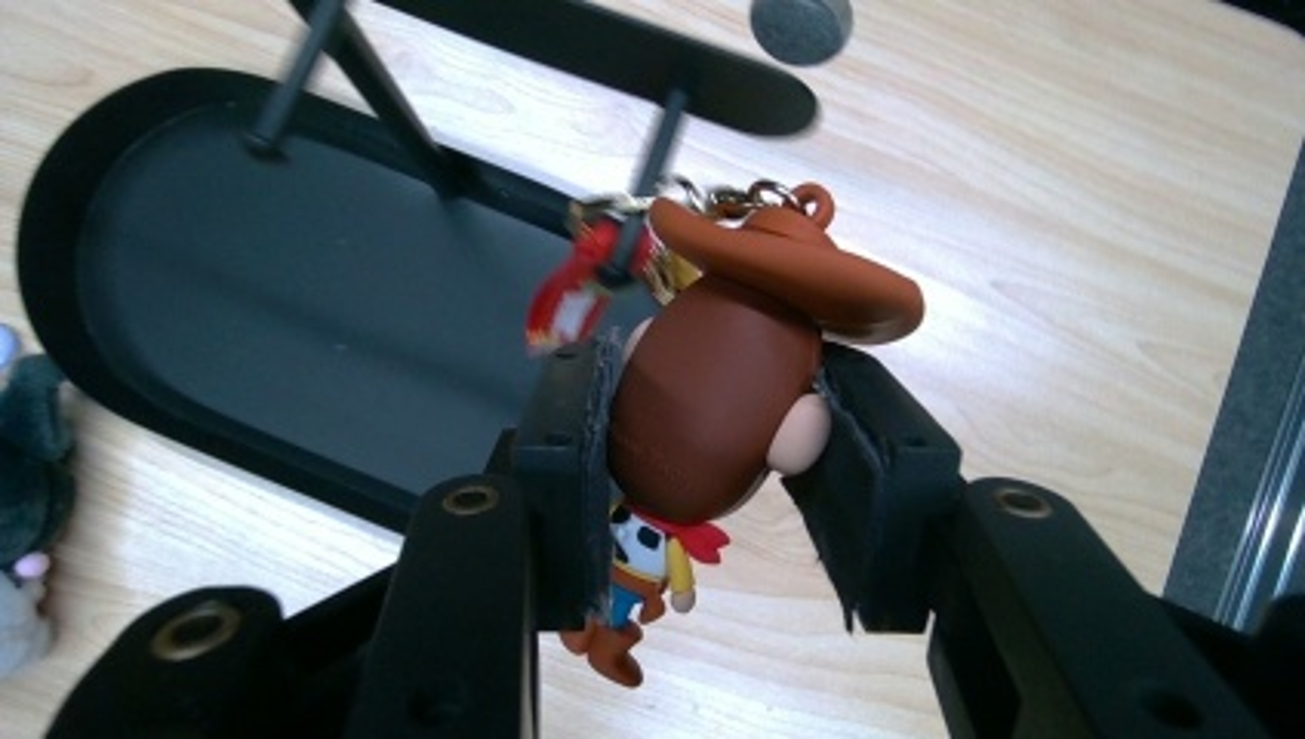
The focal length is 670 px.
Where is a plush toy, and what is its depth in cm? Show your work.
Position in the image: (35, 429)
Edges: (36, 355), (36, 657)
Span in pixels = 657 − 355 = 302 px
True span ≈ 12.4 cm
Depth = focal length × true span / span in pixels = 670 × 12.4 / 302 = 27.5 cm
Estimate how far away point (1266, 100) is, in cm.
32.8
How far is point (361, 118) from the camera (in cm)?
30.0
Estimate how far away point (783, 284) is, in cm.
8.7
